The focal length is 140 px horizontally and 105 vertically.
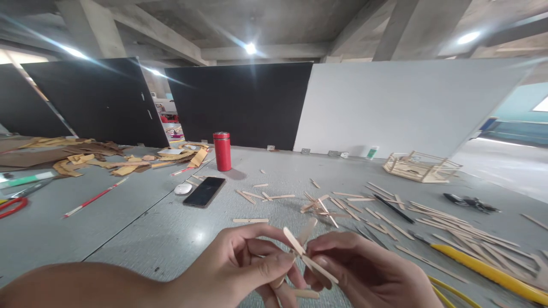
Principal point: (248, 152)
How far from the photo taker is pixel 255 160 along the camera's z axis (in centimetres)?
75.0

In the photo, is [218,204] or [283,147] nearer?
[218,204]

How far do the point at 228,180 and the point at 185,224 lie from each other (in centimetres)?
23.2

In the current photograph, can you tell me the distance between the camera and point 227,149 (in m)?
0.578

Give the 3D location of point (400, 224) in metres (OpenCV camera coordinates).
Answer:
(0.405, 0.253, 0.369)

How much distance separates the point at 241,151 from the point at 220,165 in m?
0.299

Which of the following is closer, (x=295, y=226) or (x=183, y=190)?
(x=295, y=226)

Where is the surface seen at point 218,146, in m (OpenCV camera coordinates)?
(-0.128, -0.036, 0.568)

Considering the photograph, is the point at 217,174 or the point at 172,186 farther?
the point at 217,174

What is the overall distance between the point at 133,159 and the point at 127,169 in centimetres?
13.2

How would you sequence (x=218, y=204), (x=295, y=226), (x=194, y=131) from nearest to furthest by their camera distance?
1. (x=295, y=226)
2. (x=218, y=204)
3. (x=194, y=131)

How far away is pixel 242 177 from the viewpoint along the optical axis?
0.575m

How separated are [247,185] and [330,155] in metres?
0.621

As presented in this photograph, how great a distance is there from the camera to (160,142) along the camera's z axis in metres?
0.878

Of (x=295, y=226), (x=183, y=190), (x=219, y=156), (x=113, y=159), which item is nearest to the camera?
(x=295, y=226)

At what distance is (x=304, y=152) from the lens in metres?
0.886

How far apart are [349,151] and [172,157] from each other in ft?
3.362

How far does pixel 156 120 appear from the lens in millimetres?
787

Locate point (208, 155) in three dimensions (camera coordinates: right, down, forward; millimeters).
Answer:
(-234, 24, 804)

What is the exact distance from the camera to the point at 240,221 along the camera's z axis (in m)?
0.362

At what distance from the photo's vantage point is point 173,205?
41.5 cm

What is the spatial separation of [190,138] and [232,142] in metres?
0.336

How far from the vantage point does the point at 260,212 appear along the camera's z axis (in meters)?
0.394
